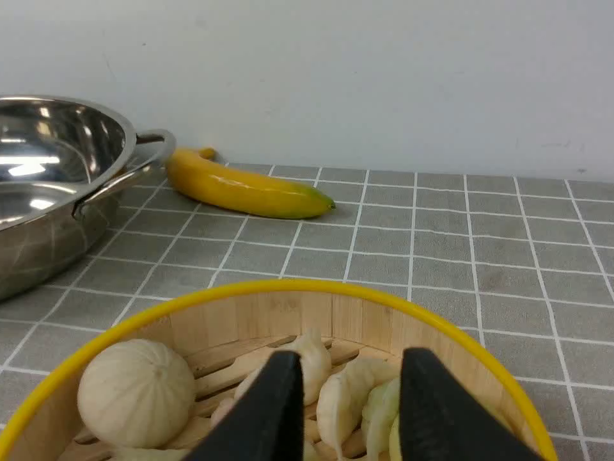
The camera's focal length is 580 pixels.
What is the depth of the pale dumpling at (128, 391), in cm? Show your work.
True size ≈ 5.0 cm
Endpoints: (80, 382), (192, 404)
Size in pixels = √((192 - 80)² + (404 - 382)²) = 114 px
Depth = focal length · true size / size in pixels = 580 · 5.0 / 114 = 25.4 cm
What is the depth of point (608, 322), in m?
0.39
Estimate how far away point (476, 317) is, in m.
0.39
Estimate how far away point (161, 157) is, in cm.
45.4
